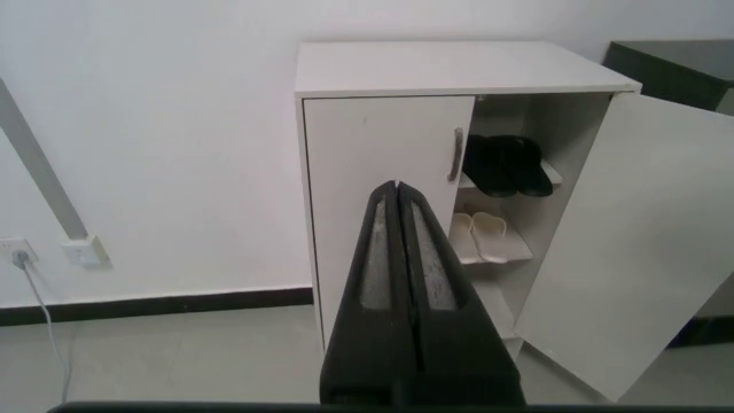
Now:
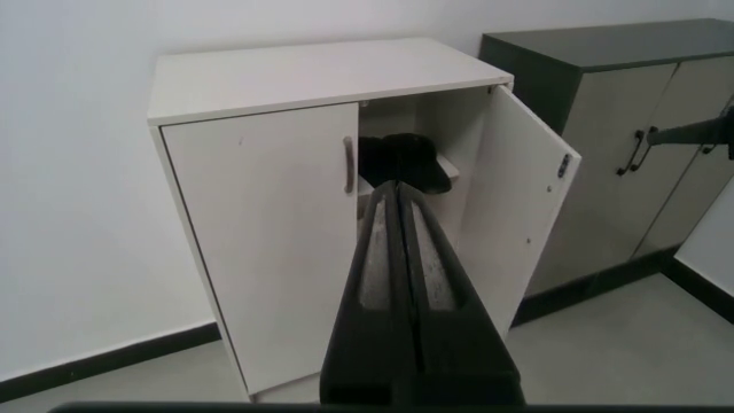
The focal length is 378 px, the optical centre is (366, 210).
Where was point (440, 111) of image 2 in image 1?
[552, 117]
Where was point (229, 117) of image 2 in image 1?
[360, 98]
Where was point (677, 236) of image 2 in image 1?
out of view
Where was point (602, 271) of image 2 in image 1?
[718, 316]
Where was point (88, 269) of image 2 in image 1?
[213, 220]
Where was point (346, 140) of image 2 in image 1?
[458, 131]
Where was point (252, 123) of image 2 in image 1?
[378, 105]
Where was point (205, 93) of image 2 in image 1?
[342, 76]
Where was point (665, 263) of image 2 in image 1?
out of view
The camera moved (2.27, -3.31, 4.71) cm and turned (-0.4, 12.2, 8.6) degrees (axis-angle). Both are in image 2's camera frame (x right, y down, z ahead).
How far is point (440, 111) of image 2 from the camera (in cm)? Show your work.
Match in image 1: (552, 117)
Lens distortion: small
Without the rotation = (552, 117) rotated by (0.4, -12.2, -8.6) degrees = (446, 102)
Disparity in y = 102 - 111 = -9 px, too small to triangulate
Depth by eye: about 74.6 cm
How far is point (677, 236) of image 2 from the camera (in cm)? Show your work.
Match in image 1: out of view, so can't triangulate
Depth by eye: about 117.8 cm
